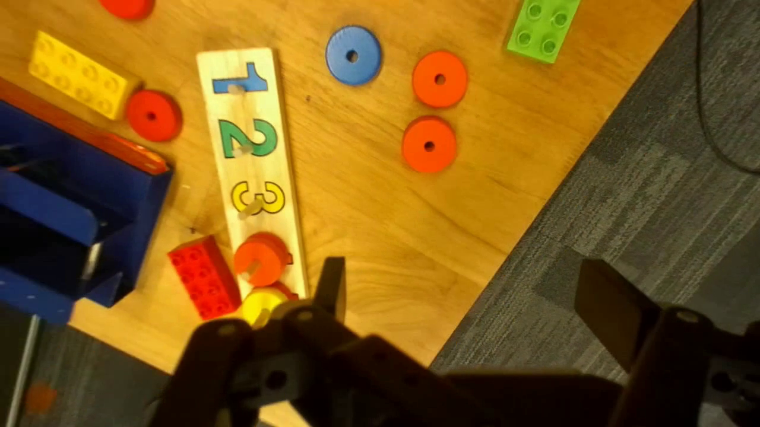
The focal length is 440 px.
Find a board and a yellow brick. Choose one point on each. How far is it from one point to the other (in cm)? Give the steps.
Board: pixel (238, 72), depth ≈ 29.9 cm
Yellow brick: pixel (101, 86), depth ≈ 30.2 cm
Offset in the image plane ≈ 9.7 cm
Depth offset = 30.2 - 29.9 = 0.3 cm
Straight-line distance = sqrt(offset in the image plane^2 + depth offset^2) = sqrt(9.7^2 + 0.3^2) = 9.7 cm
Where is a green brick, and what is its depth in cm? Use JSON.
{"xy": [544, 18], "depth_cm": 26.4}
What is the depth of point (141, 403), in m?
1.566
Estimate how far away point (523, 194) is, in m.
0.320
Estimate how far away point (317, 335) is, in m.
0.106
